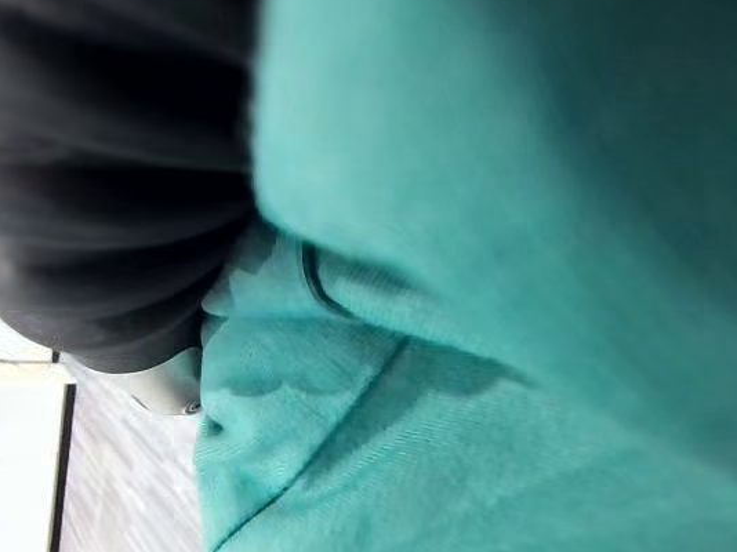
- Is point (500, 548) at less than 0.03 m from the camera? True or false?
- false
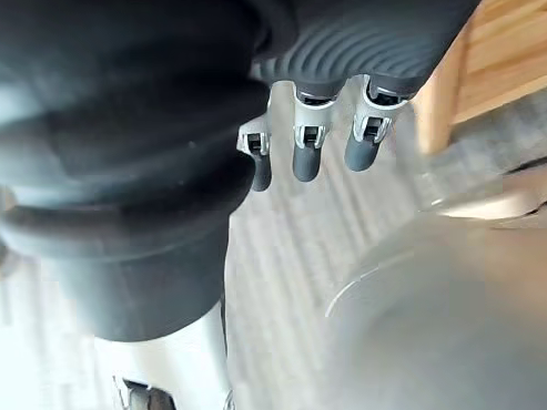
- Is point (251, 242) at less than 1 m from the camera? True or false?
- true
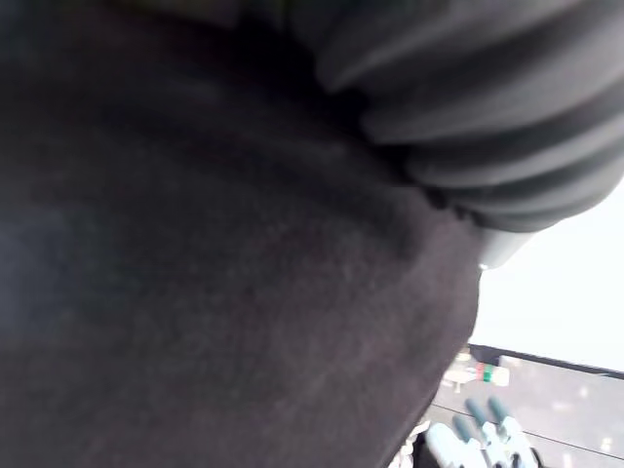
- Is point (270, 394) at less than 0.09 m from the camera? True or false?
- true
